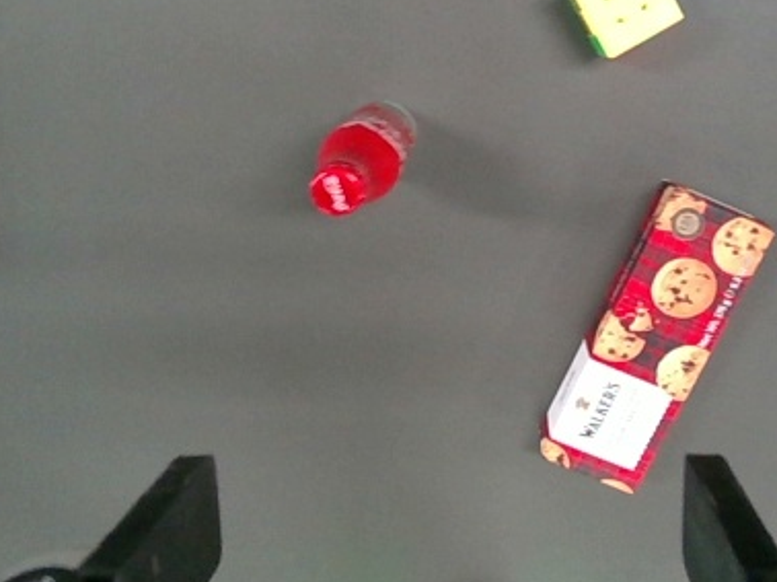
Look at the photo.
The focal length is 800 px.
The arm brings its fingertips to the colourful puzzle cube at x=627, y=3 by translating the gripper 10 cm to the right, 13 cm up and 40 cm forward.
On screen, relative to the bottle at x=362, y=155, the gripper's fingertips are lower.
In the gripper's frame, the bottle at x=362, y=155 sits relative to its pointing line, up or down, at 4 cm up.
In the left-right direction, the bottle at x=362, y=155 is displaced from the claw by 7 cm to the left.
